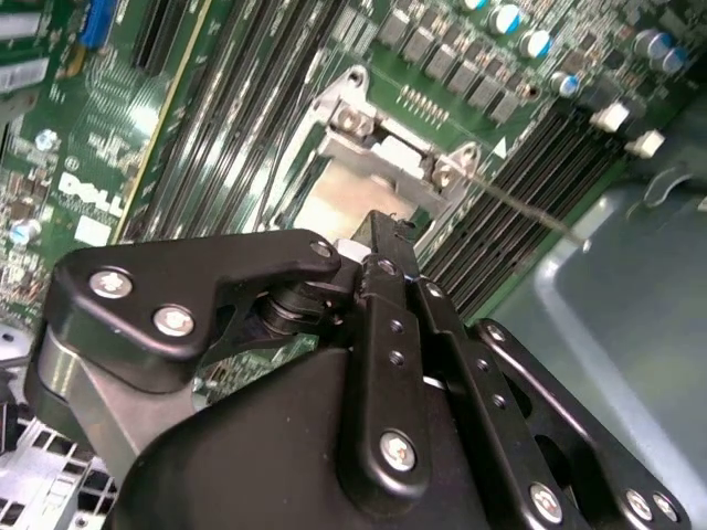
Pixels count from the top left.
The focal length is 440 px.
distance camera to the green motherboard at (67, 131): 170 millimetres
deeper object, the grey case wall at (630, 298) vs the thin metal lever at (519, 207): the thin metal lever
Euclidean the cpu cover at (382, 154)–the green motherboard at (67, 131): 124 millimetres
the cpu cover at (382, 154) vs the spot at (502, 453) nearer: the spot at (502, 453)
farther from viewpoint the spot at (191, 428) vs the spot at (138, 123): the spot at (138, 123)
